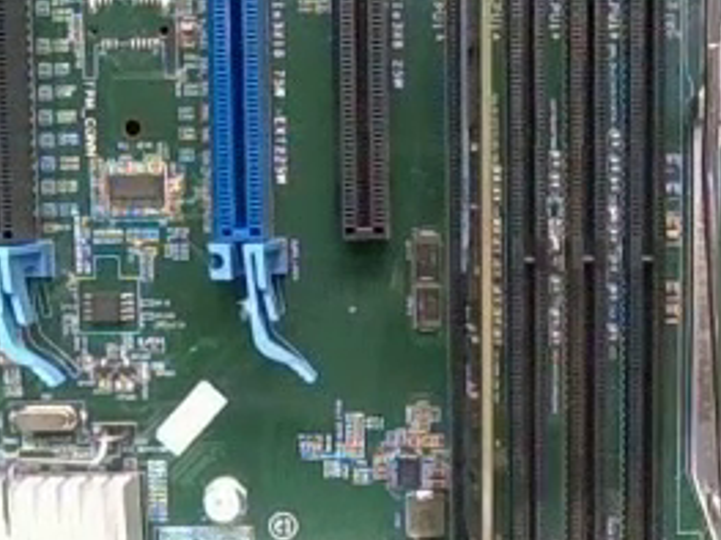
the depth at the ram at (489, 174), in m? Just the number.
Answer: 0.185
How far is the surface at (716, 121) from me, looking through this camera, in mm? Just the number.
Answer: 168
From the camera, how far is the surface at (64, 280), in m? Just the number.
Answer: 0.193
